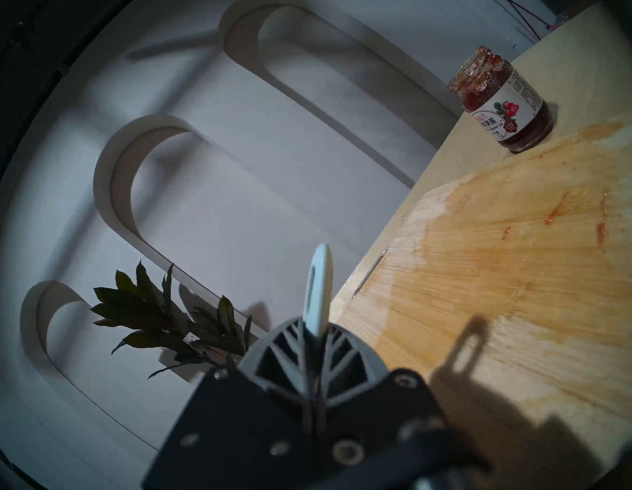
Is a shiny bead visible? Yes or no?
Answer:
no
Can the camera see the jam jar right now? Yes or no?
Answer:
yes
